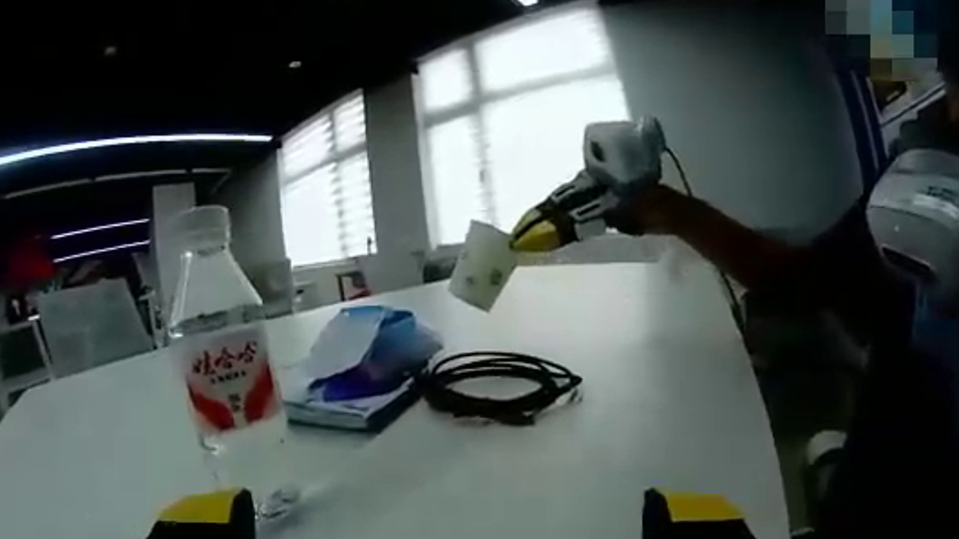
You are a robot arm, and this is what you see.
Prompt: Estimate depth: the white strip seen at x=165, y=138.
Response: 286.0 cm.

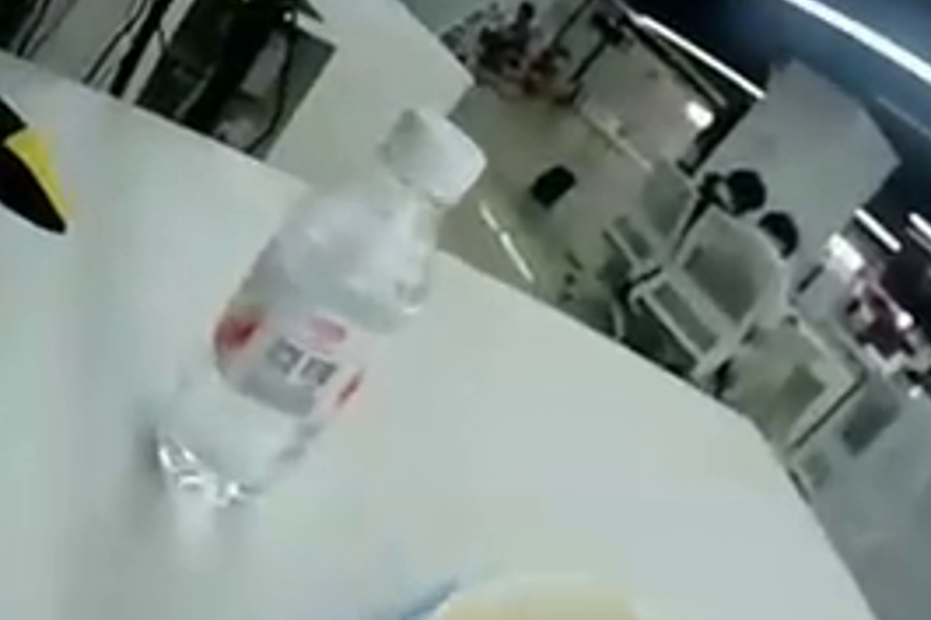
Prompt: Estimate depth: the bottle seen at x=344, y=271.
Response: 24.0 cm.

